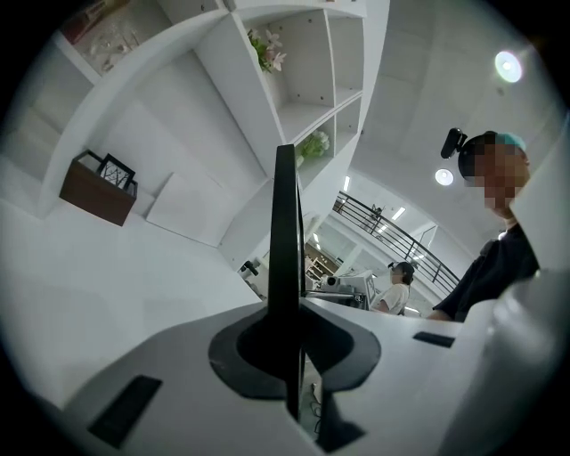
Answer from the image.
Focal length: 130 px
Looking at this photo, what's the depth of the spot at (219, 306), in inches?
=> 13.4 inches
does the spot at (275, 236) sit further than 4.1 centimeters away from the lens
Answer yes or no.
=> Yes
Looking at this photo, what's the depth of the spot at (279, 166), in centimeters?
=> 11.6 centimeters
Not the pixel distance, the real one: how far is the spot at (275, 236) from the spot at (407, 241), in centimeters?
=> 493.2 centimeters
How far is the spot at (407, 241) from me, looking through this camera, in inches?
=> 130.6 inches
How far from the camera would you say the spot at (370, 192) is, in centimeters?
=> 430.9 centimeters
